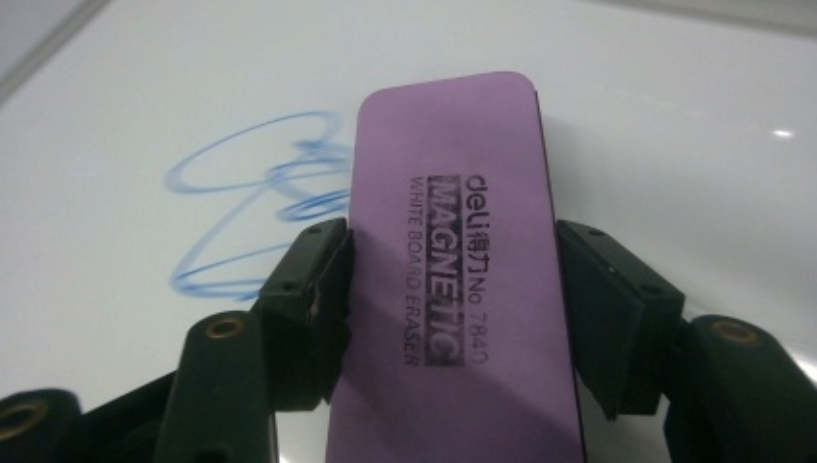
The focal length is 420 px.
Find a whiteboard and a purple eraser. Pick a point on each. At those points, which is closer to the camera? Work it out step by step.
Whiteboard: at (166, 124), depth ≈ 18.1 cm
Purple eraser: at (455, 390), depth ≈ 7.8 cm
Comparison: 7.8 < 18.1
Closer to the camera: purple eraser
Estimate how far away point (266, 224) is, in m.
0.147
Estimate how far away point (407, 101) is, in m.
0.103
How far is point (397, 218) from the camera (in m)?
0.092
